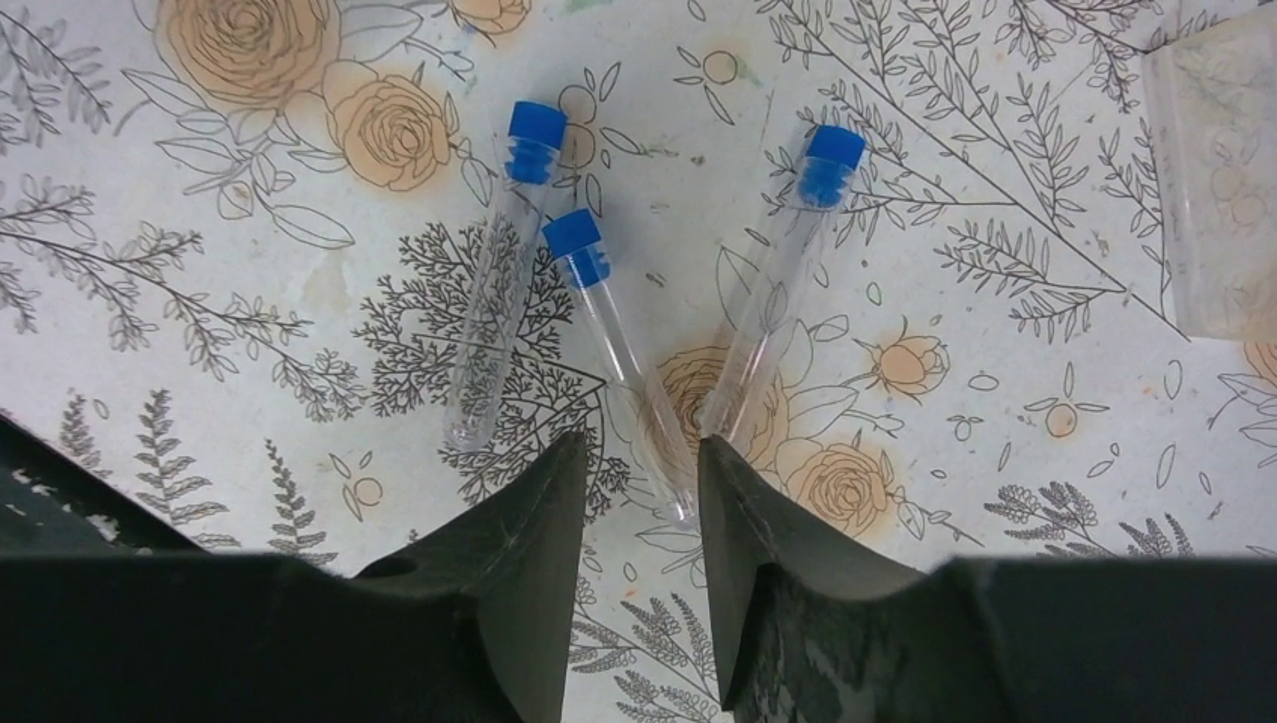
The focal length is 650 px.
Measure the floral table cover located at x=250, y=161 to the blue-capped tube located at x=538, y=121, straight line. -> My estimate is 0.072 metres.
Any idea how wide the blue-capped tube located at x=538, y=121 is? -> Close to 0.014 metres.
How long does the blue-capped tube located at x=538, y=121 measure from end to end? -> Maybe 0.087 metres.
